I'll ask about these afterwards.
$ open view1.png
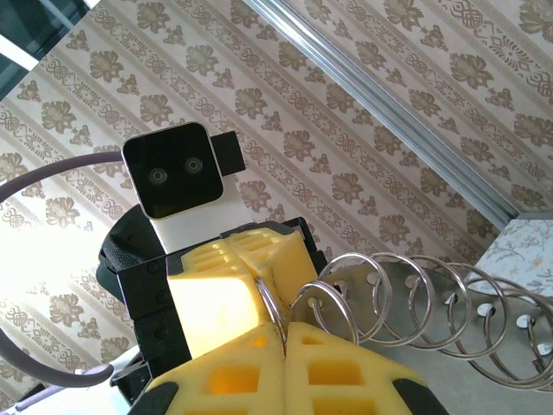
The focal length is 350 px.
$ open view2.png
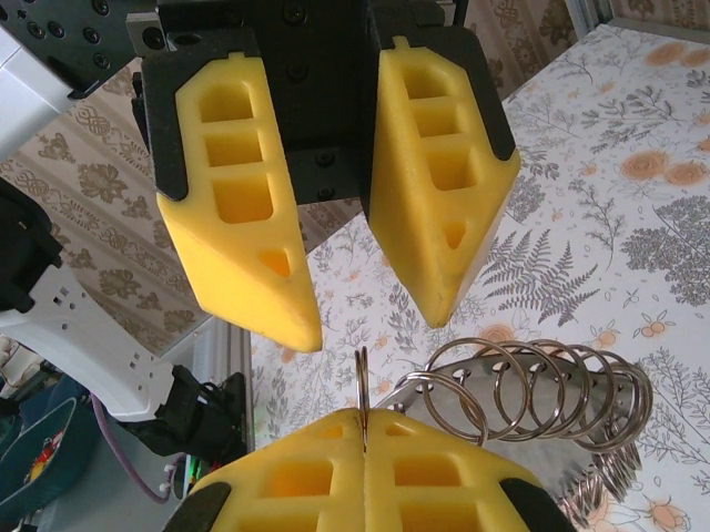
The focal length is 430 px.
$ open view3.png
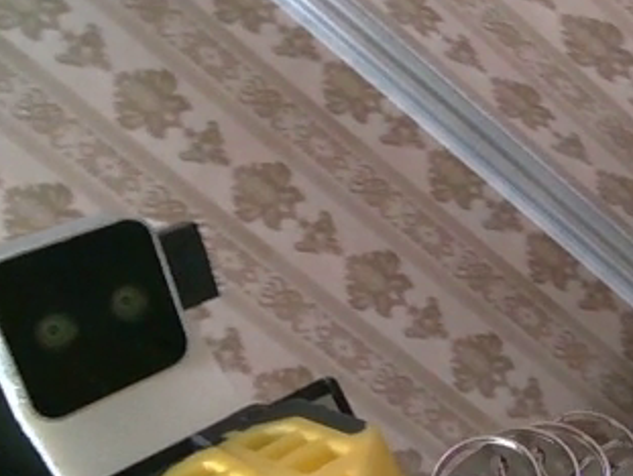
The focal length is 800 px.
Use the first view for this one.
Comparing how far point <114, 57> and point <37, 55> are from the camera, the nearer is point <114, 57>.
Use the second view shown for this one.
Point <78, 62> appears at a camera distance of 18.5cm.
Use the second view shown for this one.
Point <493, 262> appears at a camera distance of 48.6cm.
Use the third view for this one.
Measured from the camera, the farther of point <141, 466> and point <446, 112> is point <446, 112>.
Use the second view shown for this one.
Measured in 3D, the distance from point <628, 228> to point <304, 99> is 39.2cm.
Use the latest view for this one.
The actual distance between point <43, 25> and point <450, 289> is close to 45.1cm.
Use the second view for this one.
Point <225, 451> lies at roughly 54.3cm from the camera.
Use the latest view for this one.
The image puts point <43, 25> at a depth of 76.8cm.
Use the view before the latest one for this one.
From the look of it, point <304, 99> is 12.9cm from the camera.
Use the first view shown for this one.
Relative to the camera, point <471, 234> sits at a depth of 74.6cm.
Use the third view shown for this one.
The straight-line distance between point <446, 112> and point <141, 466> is 64.6cm.
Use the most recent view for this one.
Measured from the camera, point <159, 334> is 21.3cm away.
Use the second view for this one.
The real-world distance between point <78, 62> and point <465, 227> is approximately 19.0cm.
